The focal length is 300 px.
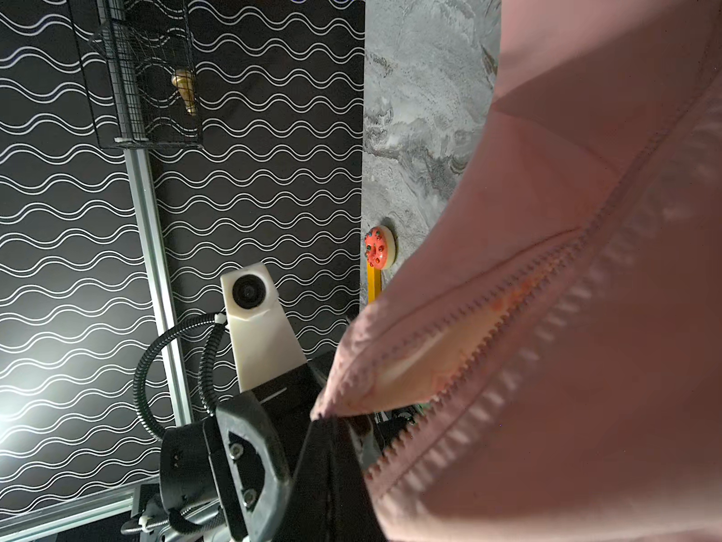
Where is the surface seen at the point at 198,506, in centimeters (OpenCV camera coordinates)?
(-9.2, 12.4, 16.4)

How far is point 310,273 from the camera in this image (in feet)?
2.161

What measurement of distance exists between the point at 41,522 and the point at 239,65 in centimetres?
90.2

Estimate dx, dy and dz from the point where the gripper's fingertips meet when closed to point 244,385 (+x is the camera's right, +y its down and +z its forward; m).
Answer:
(-0.063, 0.020, 0.092)

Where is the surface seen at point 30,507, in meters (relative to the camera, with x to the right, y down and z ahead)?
(-0.658, 0.443, 0.540)

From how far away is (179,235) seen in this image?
52.6 centimetres

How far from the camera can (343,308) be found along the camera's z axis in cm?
71.9

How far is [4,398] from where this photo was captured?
0.472 m

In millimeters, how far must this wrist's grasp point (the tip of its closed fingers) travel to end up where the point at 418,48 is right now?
436

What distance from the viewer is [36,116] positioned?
397 millimetres

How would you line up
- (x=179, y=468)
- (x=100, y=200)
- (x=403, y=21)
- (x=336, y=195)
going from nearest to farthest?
1. (x=179, y=468)
2. (x=403, y=21)
3. (x=100, y=200)
4. (x=336, y=195)

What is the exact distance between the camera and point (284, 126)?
0.555 meters

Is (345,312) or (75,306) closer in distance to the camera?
(75,306)

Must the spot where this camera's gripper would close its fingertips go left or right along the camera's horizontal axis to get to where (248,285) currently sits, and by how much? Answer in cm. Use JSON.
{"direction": "left", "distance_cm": 6.5}

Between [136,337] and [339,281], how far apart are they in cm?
41.8

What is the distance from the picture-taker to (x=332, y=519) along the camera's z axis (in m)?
0.061

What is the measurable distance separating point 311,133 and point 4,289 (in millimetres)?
578

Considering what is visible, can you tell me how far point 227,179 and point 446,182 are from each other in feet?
1.283

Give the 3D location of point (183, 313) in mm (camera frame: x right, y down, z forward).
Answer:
(-353, 79, 566)

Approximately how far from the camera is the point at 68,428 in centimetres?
53.1

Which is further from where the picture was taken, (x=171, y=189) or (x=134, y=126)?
(x=171, y=189)

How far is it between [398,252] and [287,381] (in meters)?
0.343

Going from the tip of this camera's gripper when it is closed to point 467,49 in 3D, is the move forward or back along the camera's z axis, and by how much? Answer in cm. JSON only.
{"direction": "forward", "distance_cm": 22.5}

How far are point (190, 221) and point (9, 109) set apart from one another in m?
0.281

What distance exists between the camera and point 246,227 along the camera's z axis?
574mm

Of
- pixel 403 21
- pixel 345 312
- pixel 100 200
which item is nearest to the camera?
pixel 403 21

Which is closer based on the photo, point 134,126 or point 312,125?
point 134,126
